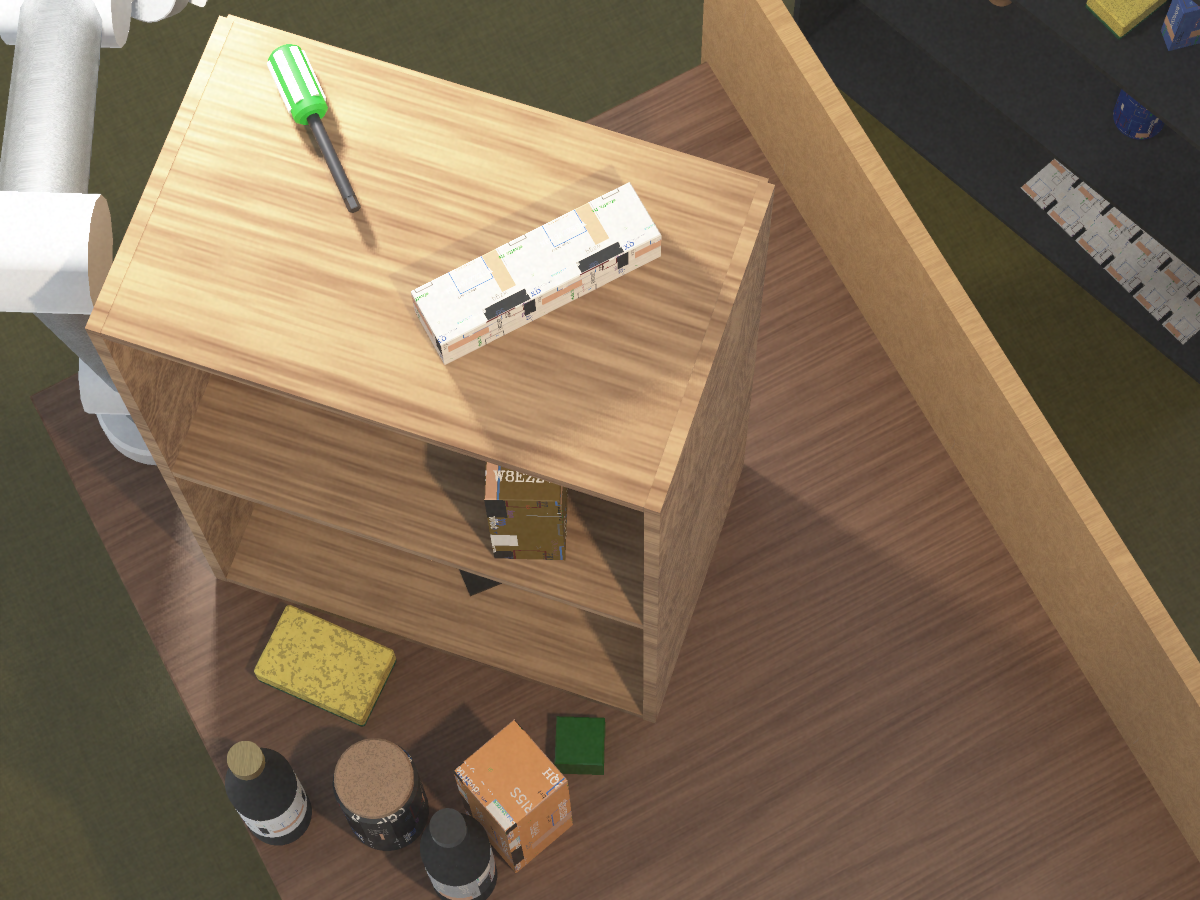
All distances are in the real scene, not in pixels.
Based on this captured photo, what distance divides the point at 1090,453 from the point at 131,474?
1.382 meters

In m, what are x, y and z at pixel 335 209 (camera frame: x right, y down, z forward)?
(-0.193, -0.175, 1.993)

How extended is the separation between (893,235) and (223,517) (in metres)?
0.655

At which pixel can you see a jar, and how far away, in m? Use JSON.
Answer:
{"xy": [381, 794], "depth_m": 2.350}

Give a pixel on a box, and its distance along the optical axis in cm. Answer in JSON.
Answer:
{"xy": [515, 795], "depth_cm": 230.4}

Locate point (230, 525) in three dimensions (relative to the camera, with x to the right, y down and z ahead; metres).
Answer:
(-0.340, 0.069, 2.515)

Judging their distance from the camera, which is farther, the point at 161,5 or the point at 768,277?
the point at 768,277

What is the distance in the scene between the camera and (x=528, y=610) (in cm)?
254.7

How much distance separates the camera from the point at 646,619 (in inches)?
86.29

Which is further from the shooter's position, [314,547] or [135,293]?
[314,547]

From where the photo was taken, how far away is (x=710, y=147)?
8.894 ft

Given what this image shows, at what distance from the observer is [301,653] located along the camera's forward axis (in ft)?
8.256

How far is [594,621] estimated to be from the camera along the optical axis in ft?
8.343

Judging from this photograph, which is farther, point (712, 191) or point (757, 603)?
point (757, 603)

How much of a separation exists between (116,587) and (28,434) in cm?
24.0

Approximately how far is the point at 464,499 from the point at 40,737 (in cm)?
130.7

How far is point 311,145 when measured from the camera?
201.0cm

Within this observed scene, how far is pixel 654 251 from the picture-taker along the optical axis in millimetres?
1962

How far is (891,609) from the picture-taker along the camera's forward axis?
2.555 metres
